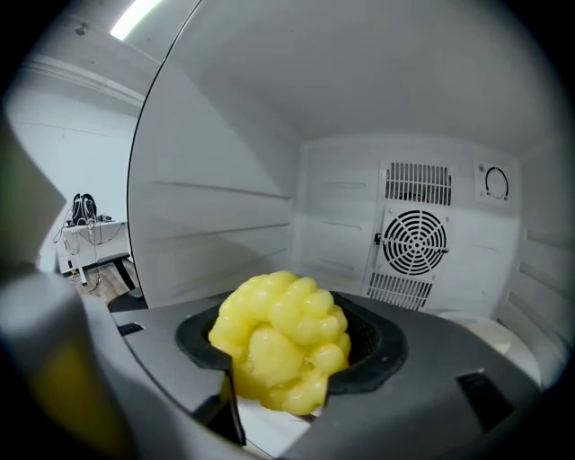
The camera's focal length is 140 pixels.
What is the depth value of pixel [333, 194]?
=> about 7 inches
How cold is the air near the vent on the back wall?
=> A photo can't show the air's temperature, so I can't tell.
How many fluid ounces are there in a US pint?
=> 16 fluid ounces
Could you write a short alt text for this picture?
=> A bumpy yellow object in front of a dark gripper inside a white compartment with vents on its back wall.
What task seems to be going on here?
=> It looks like a gripper is moving a bumpy yellow object into or out of a white, fridge-like compartment.
